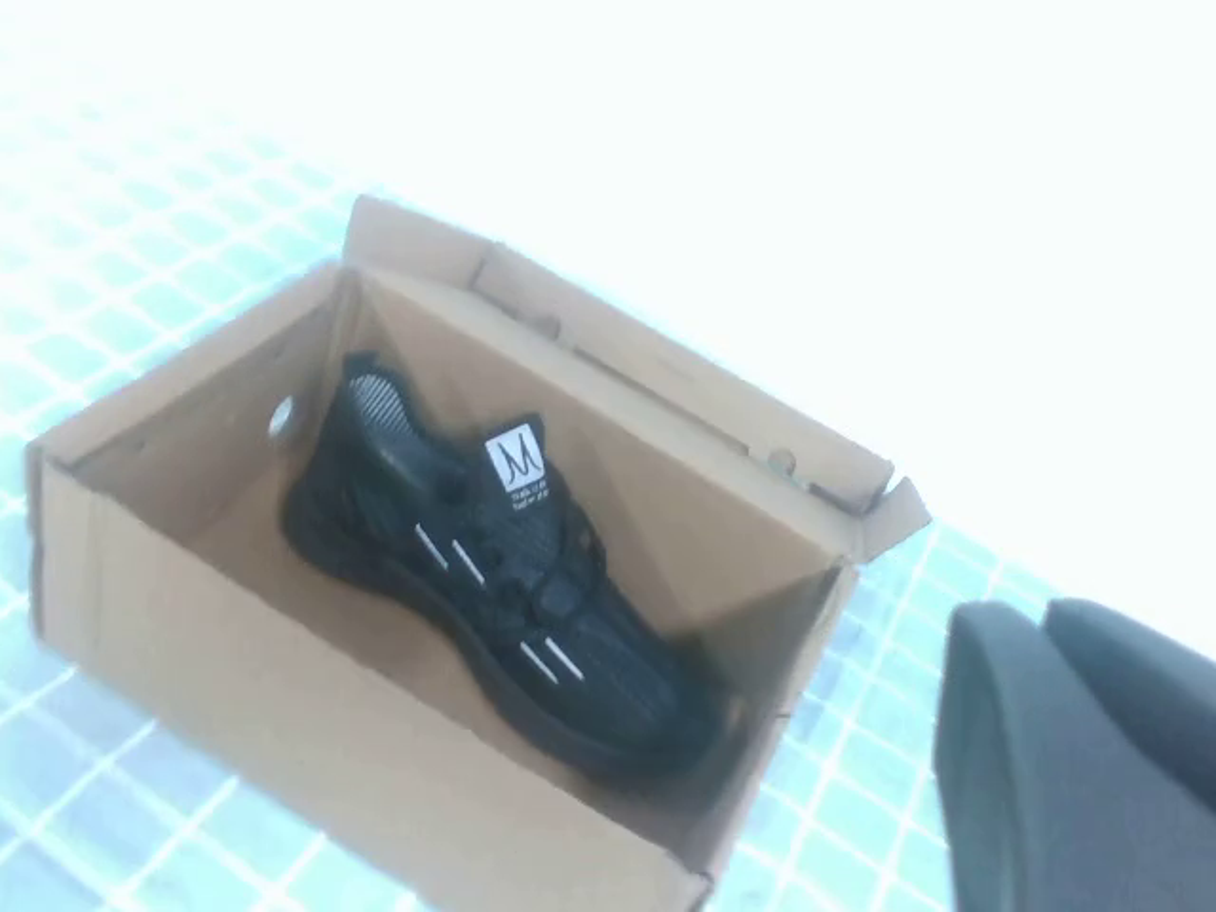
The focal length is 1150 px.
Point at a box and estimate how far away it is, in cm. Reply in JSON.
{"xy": [230, 637], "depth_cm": 46.4}
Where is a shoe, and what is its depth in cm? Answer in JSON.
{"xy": [498, 572], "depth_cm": 57.6}
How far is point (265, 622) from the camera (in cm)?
44.6
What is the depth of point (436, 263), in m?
0.722
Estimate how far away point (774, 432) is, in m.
0.783
